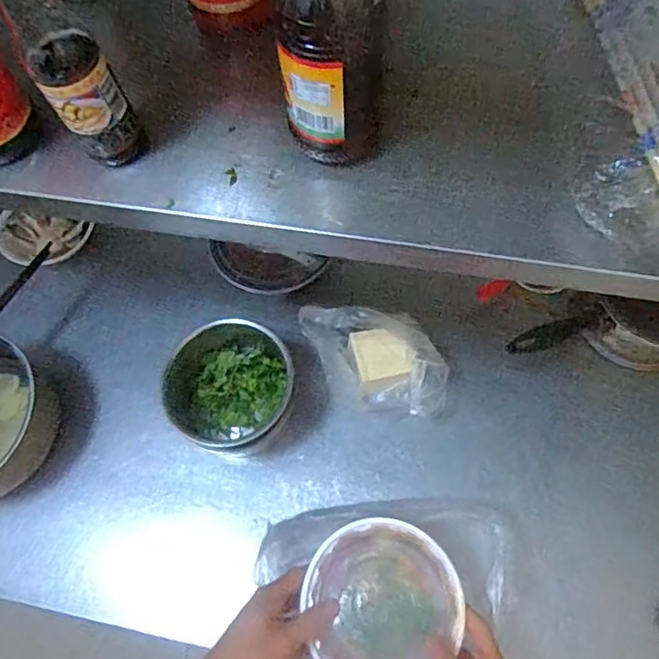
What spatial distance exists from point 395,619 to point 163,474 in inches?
13.19

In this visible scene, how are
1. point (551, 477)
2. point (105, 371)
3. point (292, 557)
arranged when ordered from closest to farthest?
1. point (292, 557)
2. point (551, 477)
3. point (105, 371)

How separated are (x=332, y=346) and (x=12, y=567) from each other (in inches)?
18.70

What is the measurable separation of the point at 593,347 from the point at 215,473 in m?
0.54

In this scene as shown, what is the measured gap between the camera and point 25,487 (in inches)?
28.04

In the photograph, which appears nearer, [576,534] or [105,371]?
[576,534]

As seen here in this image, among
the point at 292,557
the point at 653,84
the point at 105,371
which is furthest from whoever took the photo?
the point at 105,371

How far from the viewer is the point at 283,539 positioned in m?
0.62

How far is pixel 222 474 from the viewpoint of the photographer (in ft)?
2.33

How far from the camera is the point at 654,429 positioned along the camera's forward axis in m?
0.72

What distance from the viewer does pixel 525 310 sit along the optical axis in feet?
2.52

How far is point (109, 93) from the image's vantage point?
0.36m

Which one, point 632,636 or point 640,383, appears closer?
point 632,636

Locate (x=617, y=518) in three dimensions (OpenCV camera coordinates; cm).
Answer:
(34.9, 22.8, 68.1)

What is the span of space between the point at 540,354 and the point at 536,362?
13 millimetres

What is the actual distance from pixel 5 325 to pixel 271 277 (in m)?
0.39

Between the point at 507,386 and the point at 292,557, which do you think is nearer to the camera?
the point at 292,557

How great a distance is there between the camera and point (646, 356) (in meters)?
0.75

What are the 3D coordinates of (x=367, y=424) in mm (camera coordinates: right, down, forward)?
(50, 123, 729)

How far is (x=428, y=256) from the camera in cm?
76.2

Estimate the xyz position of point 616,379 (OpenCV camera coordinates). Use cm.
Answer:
(38.9, 6.6, 75.3)

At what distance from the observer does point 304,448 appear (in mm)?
724

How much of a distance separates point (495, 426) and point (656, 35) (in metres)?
0.47
